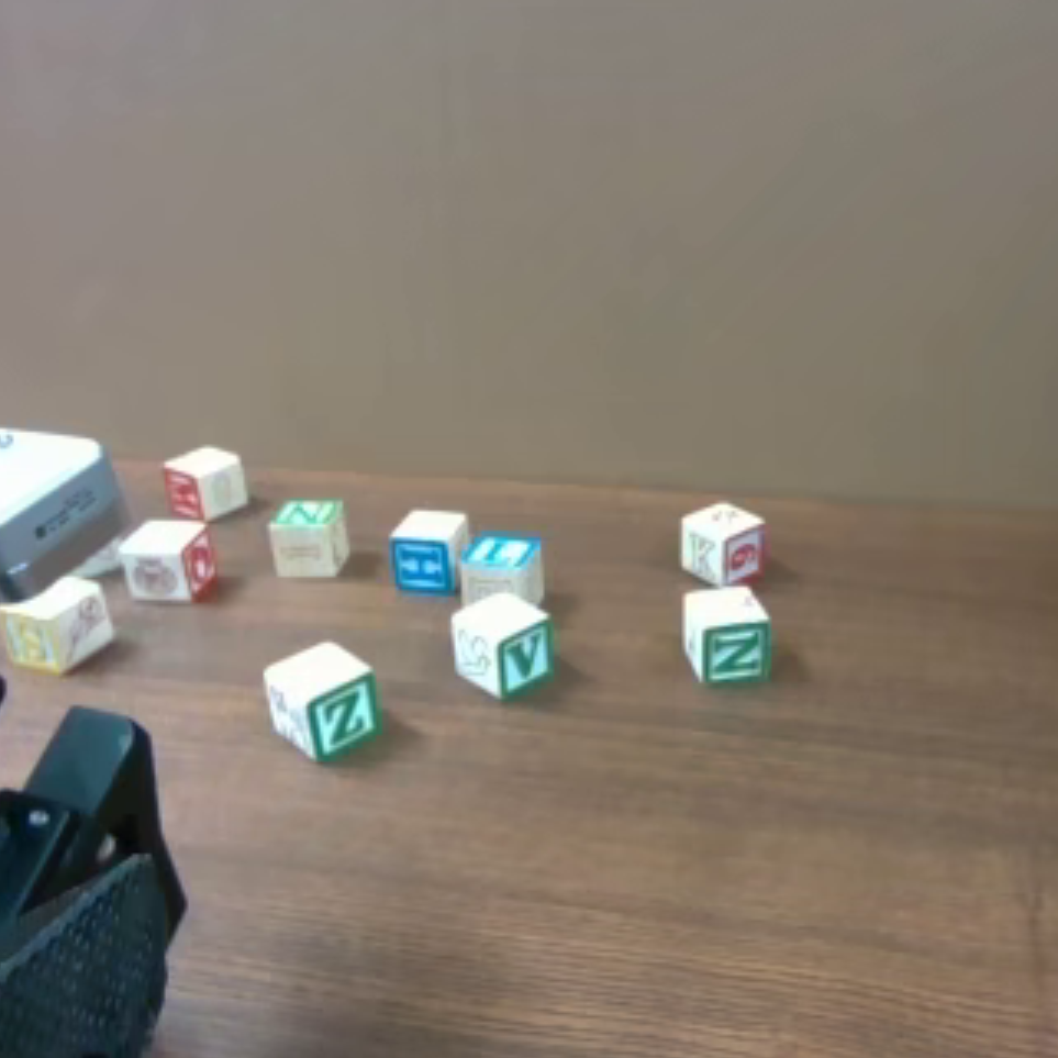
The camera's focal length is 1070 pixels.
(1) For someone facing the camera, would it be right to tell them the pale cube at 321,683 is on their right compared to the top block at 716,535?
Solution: yes
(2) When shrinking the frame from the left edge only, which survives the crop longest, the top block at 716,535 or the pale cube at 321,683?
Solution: the top block
